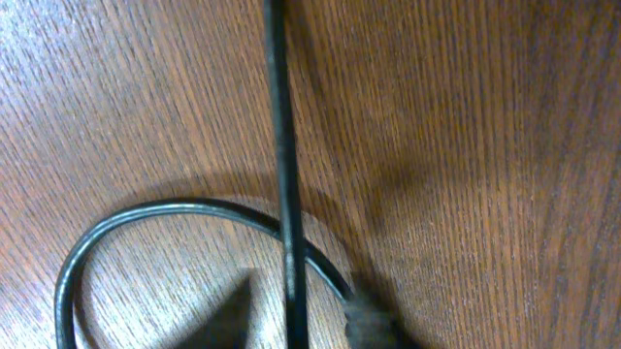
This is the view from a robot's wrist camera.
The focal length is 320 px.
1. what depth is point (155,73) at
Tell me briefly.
Around 9.5 cm.
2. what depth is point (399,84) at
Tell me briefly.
Around 9.2 cm.
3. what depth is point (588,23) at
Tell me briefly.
Around 8.4 cm.
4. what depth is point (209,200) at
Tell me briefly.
Around 10.7 cm.
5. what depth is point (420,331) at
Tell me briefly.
Around 11.8 cm.
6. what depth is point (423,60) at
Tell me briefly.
Around 9.0 cm.
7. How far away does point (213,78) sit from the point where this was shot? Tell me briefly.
Roughly 9.5 cm from the viewpoint.
